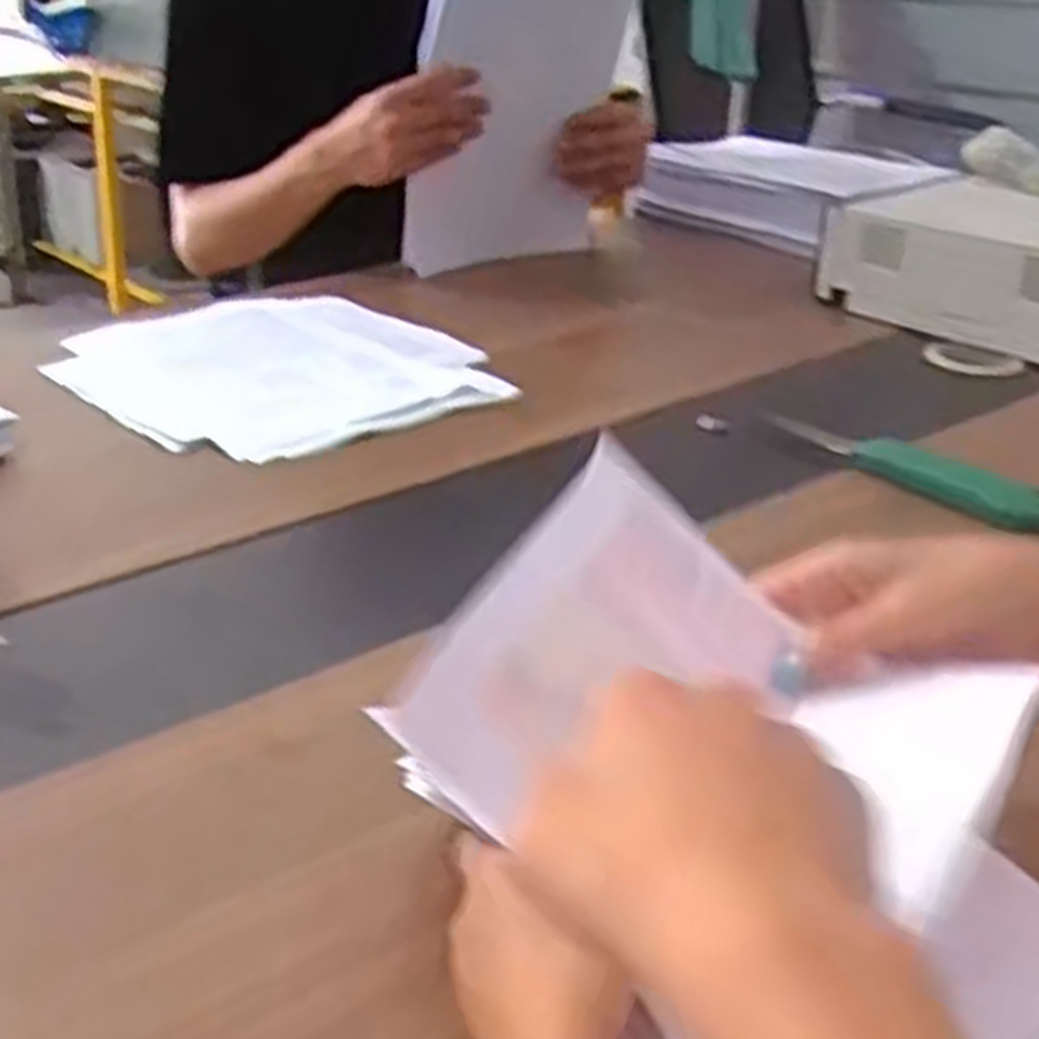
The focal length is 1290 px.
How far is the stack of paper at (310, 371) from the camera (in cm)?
103.9
